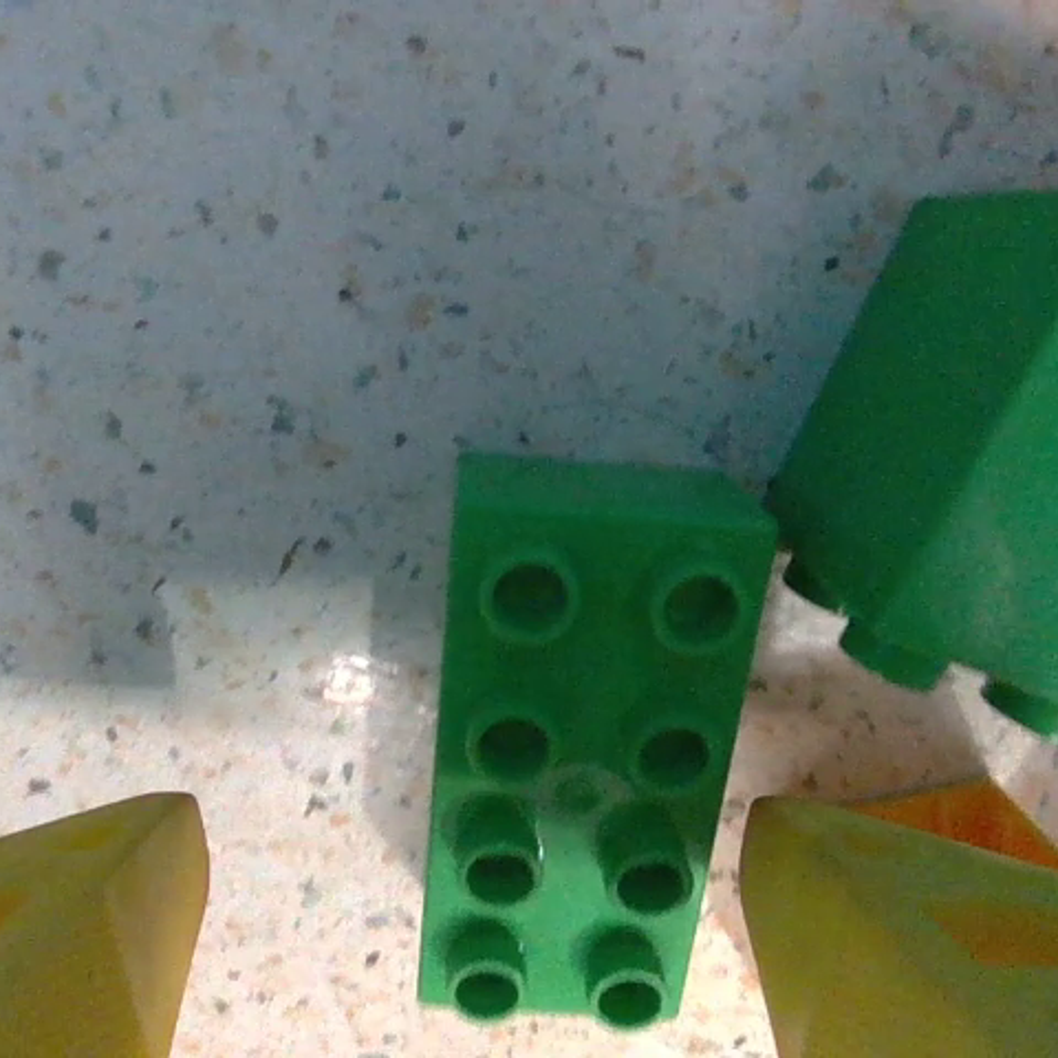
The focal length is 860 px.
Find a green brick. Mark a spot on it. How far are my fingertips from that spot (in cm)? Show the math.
Where the fingertips would meet: at (470, 842), depth ≈ 9.3 cm
Green brick: at (966, 497), depth ≈ 6.8 cm
Ahead = object depth - fingertip depth = 6.8 - 9.3 = -2.5 cm
Right of the fingertips ≈ 4.0 cm
Down from the fingertips ≈ -3.7 cm
Distance = √(ahead² + right² + down²) = √((-2.5)² + 4.0² + (-3.7)²) = 6.0 cm
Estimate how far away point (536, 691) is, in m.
0.086
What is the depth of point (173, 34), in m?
0.085
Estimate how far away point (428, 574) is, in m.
0.104
